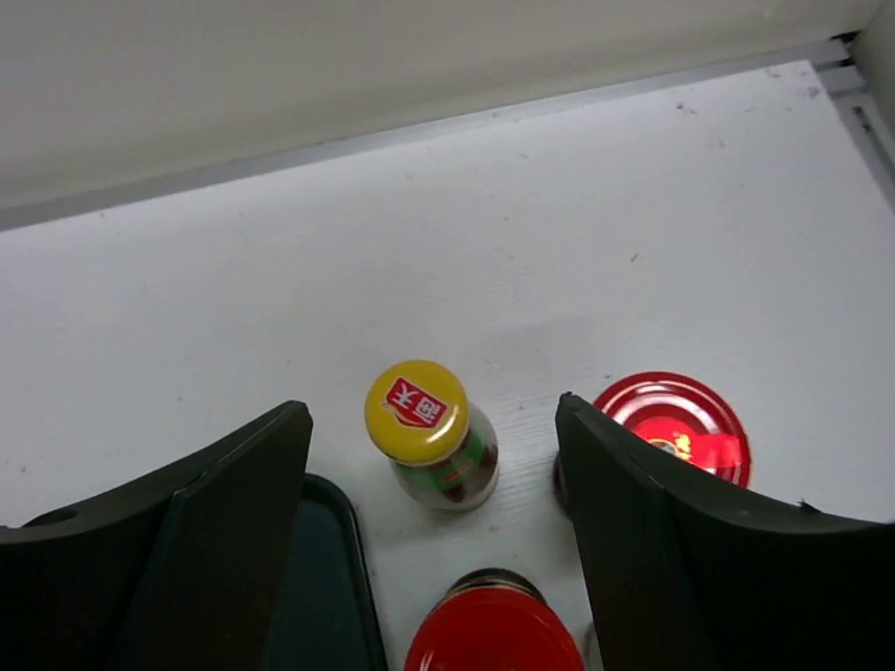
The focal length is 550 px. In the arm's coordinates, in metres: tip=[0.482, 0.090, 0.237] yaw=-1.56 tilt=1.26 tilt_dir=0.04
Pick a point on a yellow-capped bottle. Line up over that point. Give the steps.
Yellow-capped bottle: at (424, 418)
Going straight down, the gripper lands at: (441, 431)
Error right in the image ≈ -0.005 m
Error up in the image ≈ 0.004 m
Image right, in the arm's axes = (cos(yaw), sin(yaw)) = (cos(-1.56), sin(-1.56)) = (0.011, -1.000)
Image up, in the arm's axes = (-sin(yaw), cos(yaw)) = (1.000, 0.011)
Move = error right × image right + error up × image up = -0.005 × (0.011, -1.000) + 0.004 × (1.000, 0.011) = (0.004, 0.005) m
Goal = tip + move = (0.482, 0.090) + (0.004, 0.005) = (0.486, 0.095) m
Distance to move = √(0.004² + 0.005²) = 0.006 m
Lined up already (within 0.02 m)? 0.006 < 0.02, so yes
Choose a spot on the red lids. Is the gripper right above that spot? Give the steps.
Red lids: at (671, 427)
Going straight down, the gripper lands at: (441, 431)
Error right in the image ≈ 0.086 m
Error up in the image ≈ 0.011 m
Image right, in the arm's axes = (cos(yaw), sin(yaw)) = (cos(-1.56), sin(-1.56)) = (0.011, -1.000)
Image up, in the arm's axes = (-sin(yaw), cos(yaw)) = (1.000, 0.011)
Move = error right × image right + error up × image up = 0.086 × (0.011, -1.000) + 0.011 × (1.000, 0.011) = (0.012, -0.086) m
Goal = tip + move = (0.482, 0.090) + (0.012, -0.086) = (0.494, 0.004) m
Distance to move = √(0.012² + (-0.086)²) = 0.087 m
Lined up (within 0.02 m)? 0.087 ≥ 0.02, so no
